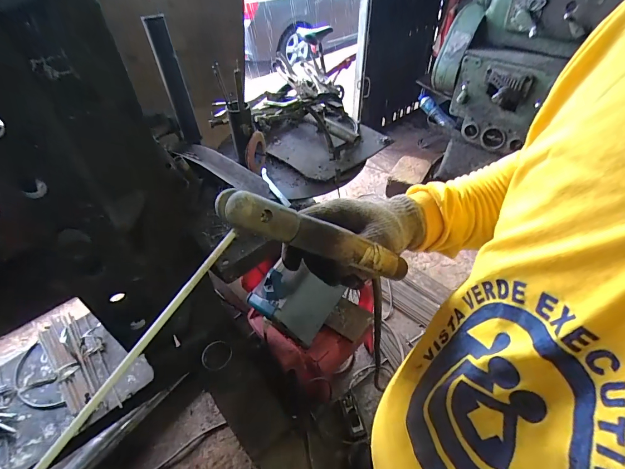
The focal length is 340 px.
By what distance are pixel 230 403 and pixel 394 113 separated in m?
2.27

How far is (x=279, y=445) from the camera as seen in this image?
111.4 centimetres

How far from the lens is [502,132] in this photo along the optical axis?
1.64 metres

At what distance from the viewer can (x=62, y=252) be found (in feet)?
1.71

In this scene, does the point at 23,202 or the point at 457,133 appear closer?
the point at 23,202

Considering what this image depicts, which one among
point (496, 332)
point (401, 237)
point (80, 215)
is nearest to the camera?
point (496, 332)

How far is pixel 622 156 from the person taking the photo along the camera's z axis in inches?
6.92

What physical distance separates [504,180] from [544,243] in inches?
7.78

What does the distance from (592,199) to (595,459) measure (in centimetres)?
13.1

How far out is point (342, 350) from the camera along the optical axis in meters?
1.18

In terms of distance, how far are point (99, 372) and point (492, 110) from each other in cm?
187.3

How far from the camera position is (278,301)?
102.5 centimetres

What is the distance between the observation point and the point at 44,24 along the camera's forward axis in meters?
0.44

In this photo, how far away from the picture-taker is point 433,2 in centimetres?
232.1

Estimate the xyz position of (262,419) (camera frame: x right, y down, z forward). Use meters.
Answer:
(-0.168, 0.621, 1.131)

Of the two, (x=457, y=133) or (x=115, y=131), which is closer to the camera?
(x=115, y=131)

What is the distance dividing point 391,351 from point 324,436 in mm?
417

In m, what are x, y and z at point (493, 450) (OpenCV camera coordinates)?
(0.118, 0.140, 0.218)

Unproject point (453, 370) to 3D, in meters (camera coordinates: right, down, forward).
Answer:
(0.109, 0.105, 0.260)

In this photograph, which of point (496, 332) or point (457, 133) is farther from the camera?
point (457, 133)

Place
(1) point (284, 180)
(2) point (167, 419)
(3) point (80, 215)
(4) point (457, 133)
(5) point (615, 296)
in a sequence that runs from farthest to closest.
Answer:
(4) point (457, 133), (2) point (167, 419), (1) point (284, 180), (3) point (80, 215), (5) point (615, 296)

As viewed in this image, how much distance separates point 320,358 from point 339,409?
0.23 metres

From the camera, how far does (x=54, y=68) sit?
48.4 cm
